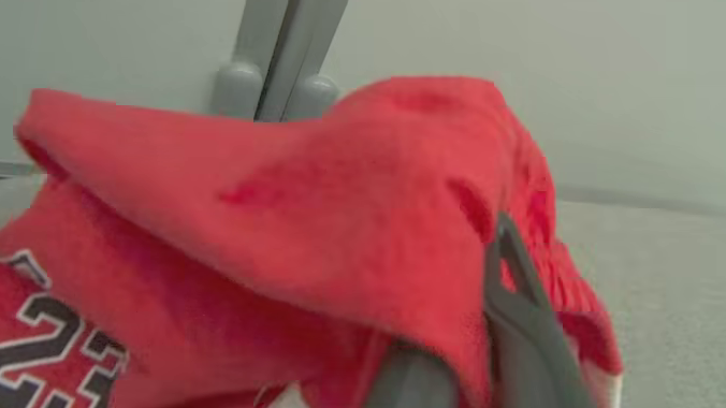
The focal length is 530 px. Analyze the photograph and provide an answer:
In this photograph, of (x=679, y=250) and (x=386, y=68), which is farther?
(x=386, y=68)

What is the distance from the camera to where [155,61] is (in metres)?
0.486

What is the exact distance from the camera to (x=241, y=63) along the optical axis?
0.499m

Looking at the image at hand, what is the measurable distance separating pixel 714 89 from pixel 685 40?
13.0 cm

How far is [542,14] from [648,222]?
0.875 ft

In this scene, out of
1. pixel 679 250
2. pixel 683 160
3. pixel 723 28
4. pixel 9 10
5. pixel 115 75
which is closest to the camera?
pixel 679 250

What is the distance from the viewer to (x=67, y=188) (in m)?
0.151

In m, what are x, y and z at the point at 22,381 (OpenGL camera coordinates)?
(-0.083, -0.044, -0.145)

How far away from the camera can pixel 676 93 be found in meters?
0.638

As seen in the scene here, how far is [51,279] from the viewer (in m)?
0.150

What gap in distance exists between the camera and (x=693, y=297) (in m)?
0.292

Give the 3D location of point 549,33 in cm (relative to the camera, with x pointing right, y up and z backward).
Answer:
(19.7, 18.1, -53.1)

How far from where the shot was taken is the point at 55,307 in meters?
0.156

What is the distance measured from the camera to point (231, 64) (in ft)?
1.635

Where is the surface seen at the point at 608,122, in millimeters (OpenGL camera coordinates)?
(329, 108, -663)

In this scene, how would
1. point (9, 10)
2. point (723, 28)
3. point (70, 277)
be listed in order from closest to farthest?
point (70, 277) → point (9, 10) → point (723, 28)

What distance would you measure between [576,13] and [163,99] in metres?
0.415

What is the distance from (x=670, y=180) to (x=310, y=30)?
0.649 metres

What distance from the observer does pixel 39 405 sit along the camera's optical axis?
0.145 metres

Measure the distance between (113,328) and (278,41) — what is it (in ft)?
1.288

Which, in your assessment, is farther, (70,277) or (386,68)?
(386,68)

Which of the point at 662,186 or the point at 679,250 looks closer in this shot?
the point at 679,250

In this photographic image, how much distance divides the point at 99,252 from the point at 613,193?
2.640 feet
